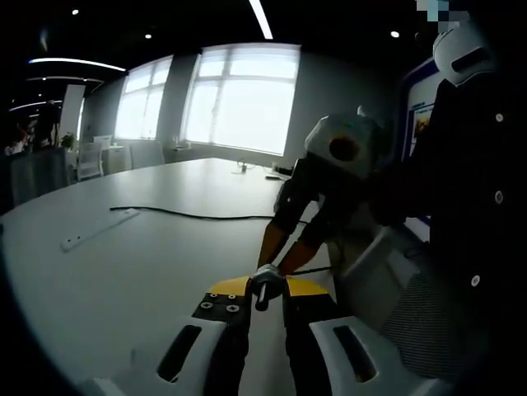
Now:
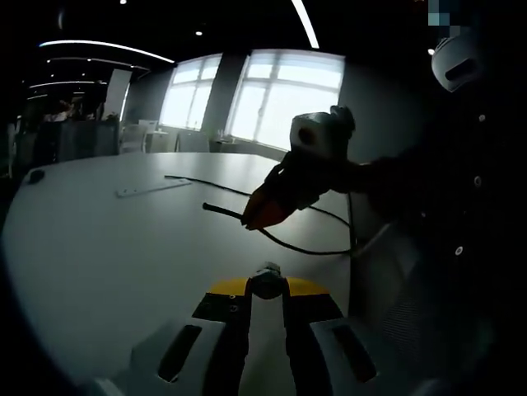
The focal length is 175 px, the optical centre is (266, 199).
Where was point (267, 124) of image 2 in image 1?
[222, 123]
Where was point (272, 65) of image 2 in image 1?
[224, 62]
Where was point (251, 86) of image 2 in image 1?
[203, 85]
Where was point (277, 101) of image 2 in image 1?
[230, 98]
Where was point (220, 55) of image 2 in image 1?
[170, 57]
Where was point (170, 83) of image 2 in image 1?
[123, 93]
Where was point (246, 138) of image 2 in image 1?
[202, 141]
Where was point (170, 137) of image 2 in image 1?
[127, 150]
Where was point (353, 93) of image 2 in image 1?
[311, 82]
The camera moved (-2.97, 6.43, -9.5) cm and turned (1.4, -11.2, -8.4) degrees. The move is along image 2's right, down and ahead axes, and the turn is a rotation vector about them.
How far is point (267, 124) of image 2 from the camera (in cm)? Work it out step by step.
Same point in image 1: (222, 123)
Lens distortion: too large to triangulate
Depth: about 262.1 cm
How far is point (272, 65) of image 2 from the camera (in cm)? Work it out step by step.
Same point in image 1: (224, 62)
Lens distortion: too large to triangulate
Depth: about 235.0 cm
